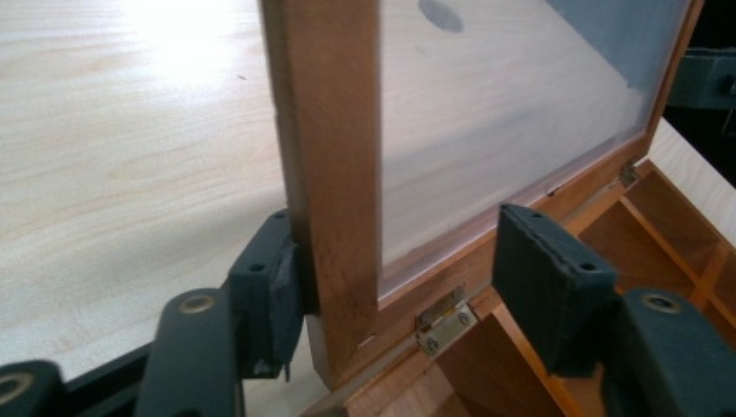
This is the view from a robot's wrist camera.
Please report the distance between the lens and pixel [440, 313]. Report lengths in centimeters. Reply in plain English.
I'd estimate 10.9 cm.
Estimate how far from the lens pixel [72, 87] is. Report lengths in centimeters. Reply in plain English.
Roughly 16.9 cm from the viewpoint.
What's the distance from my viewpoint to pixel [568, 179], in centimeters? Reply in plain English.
17.3 cm or so.
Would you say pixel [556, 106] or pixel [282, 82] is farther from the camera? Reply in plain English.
The more distant is pixel [556, 106].
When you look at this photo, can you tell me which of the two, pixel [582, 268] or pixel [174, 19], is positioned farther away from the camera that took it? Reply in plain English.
Pixel [174, 19] is farther.
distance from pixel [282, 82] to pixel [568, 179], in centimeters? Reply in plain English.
Roughly 15.5 cm.
